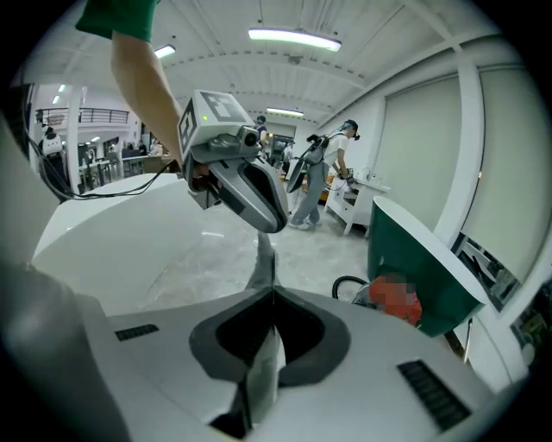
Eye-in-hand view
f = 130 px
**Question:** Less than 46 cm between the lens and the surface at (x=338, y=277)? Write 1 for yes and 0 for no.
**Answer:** 0

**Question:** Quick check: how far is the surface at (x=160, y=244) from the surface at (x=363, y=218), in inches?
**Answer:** Looks like 89.5 in.

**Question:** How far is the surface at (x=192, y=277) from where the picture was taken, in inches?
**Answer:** I'd estimate 30.3 in.

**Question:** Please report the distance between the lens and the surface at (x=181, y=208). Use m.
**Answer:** I'd say 0.911 m.

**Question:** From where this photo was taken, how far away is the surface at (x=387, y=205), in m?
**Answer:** Looks like 1.116 m.

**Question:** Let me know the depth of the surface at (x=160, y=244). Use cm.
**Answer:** It's 71.5 cm away.

